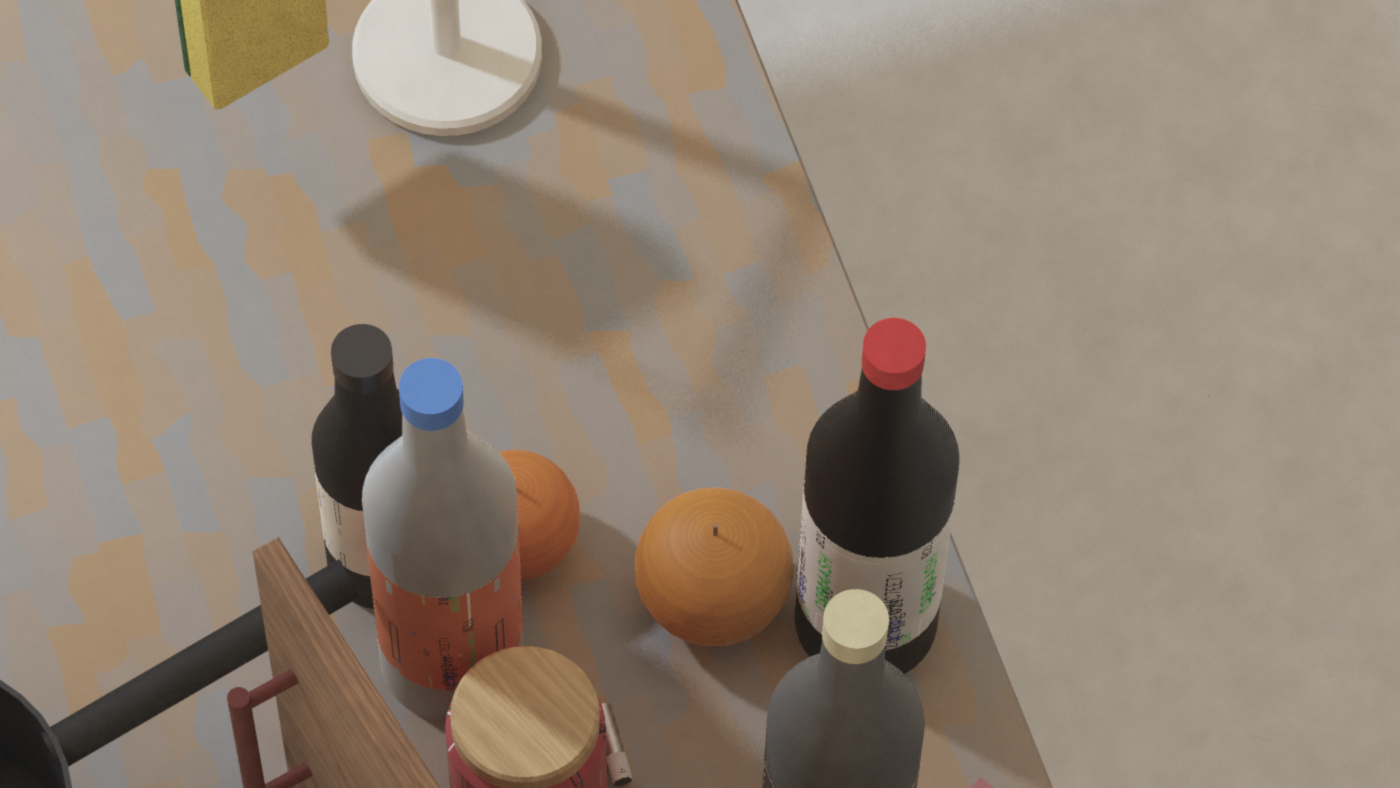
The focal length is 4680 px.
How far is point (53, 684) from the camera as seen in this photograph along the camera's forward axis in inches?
96.65

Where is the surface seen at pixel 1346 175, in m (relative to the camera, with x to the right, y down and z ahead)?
(0.489, -0.165, 3.544)

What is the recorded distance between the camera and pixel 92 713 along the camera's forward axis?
234.0cm

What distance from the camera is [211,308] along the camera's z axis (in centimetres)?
256.2

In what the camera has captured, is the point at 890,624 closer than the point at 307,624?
No

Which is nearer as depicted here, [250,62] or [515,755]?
[515,755]

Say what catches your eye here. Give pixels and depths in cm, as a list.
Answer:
- jar (526,724): 233.9 cm

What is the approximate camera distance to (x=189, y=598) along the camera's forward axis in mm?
2479

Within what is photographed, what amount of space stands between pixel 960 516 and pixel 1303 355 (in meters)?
0.291

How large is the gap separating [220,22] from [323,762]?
412 millimetres

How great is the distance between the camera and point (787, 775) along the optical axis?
2.241m

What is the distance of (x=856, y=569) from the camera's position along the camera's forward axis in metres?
2.344

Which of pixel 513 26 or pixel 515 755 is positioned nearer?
pixel 515 755

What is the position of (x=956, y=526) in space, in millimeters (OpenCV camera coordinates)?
(186, 96, 3400)

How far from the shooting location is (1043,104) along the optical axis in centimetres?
357.1

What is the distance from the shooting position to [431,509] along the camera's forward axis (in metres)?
2.261

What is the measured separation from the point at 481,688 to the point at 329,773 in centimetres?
10.0

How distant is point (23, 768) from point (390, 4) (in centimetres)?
49.7
